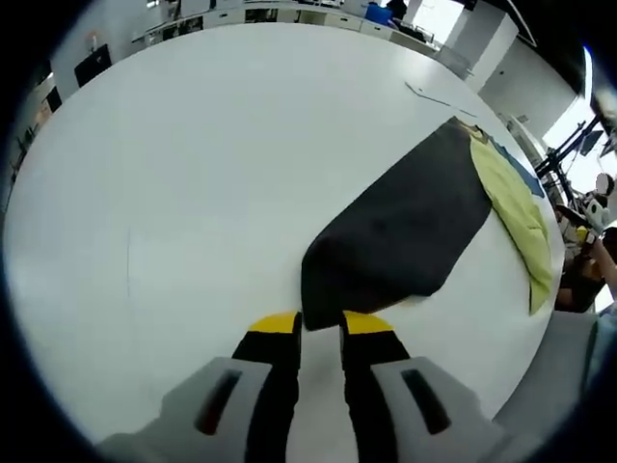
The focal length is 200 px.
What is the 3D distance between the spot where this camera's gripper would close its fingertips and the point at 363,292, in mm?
35

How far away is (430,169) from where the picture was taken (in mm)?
208

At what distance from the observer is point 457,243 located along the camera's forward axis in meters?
0.172

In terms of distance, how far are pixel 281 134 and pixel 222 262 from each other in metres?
0.130

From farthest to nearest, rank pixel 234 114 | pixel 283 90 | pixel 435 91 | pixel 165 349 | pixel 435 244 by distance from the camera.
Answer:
pixel 435 91, pixel 283 90, pixel 234 114, pixel 435 244, pixel 165 349

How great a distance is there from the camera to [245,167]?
0.158m

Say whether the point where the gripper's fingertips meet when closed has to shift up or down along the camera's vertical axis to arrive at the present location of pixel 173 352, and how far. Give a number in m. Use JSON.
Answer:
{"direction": "down", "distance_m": 0.034}

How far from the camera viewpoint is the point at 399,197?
0.176 m

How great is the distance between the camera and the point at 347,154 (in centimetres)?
18.7

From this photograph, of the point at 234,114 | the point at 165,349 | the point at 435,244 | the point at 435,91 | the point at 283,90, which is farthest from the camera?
the point at 435,91

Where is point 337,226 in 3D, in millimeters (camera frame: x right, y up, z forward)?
(14, 0, 149)

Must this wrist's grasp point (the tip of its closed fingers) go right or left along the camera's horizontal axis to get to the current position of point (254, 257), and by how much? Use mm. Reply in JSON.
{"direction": "left", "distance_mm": 40}

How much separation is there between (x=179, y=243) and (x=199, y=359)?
0.082 m

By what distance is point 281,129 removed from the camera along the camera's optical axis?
7.27 inches

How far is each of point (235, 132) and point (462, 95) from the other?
749 millimetres

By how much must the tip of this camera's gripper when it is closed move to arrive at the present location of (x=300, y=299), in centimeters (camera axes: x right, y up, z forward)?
(-0.9, 0.3, 0.1)

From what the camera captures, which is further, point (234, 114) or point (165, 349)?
point (234, 114)

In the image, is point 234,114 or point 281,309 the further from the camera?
point 234,114

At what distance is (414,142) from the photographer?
0.225 metres

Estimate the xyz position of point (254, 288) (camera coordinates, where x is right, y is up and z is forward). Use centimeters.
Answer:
(-4.1, -4.0, 12.2)

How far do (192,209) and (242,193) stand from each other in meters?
0.042

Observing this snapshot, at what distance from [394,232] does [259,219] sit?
4.18 inches

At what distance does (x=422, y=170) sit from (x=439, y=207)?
0.048 metres

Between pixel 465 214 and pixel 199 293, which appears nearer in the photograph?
pixel 199 293

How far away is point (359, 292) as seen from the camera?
0.434 ft

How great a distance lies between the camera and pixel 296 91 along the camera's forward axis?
0.223 m

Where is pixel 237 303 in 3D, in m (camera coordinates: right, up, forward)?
(-0.051, -0.049, 0.116)
